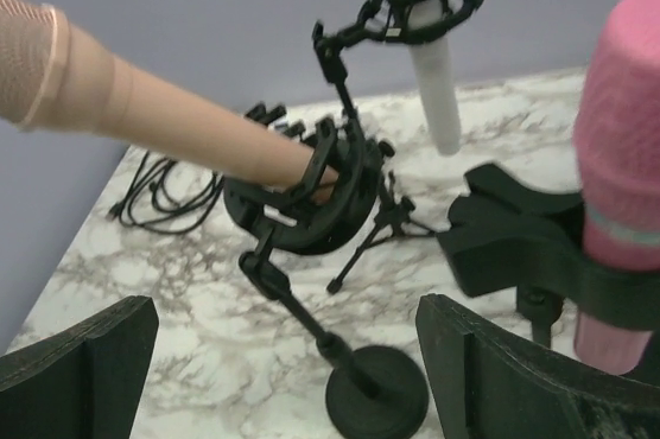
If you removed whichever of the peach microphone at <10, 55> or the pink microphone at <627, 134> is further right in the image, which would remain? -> The peach microphone.
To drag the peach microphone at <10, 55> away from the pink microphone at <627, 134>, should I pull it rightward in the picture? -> No.
